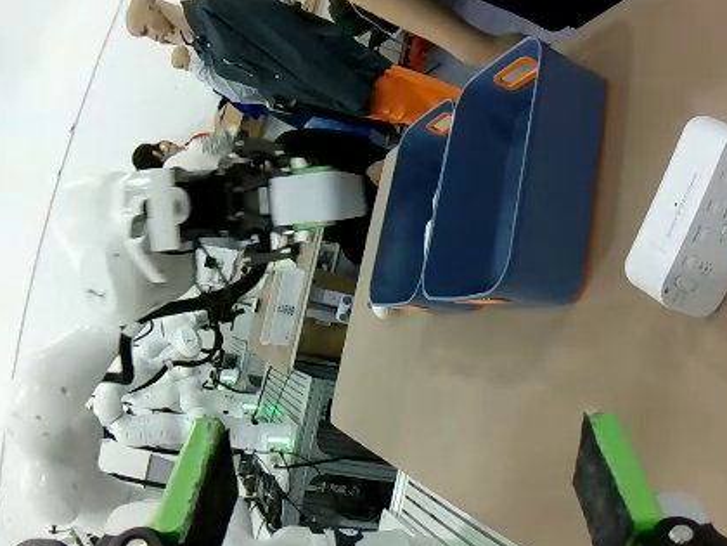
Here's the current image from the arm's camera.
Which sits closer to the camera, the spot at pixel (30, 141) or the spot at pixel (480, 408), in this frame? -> That's the spot at pixel (480, 408).
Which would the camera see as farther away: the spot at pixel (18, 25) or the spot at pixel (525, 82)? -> The spot at pixel (18, 25) is deeper.
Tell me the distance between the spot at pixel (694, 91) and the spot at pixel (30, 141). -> Roughly 531.6 centimeters in a straight line.
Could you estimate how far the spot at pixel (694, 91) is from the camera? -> The spot at pixel (694, 91) sits about 48.7 centimeters away.
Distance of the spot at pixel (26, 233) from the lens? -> Close to 470.7 centimeters.
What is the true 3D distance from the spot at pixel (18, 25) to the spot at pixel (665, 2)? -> Looks like 554.8 centimeters.
